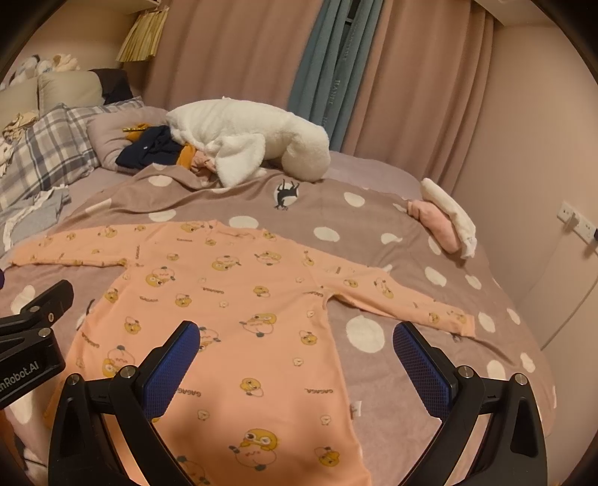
How far away does point (445, 188) sit from the point where this was shot? Roughly is fine.
Answer: 1.39 m.
I'm trying to tell which is farther from the camera, point (352, 291) or point (454, 303).
Answer: Point (454, 303).
Roughly how far is point (445, 188) from point (352, 291) in the actual scene? Roughly is fine.
Answer: 1.51 m.
For this image, determine the depth of point (293, 244). Roughly is fine.
Answer: 0.48 m.
0.7 m: is point (151, 102) farther than that from the camera?
Answer: Yes.
i need the depth for point (334, 257)
Roughly is fine.
Answer: 0.48 m.
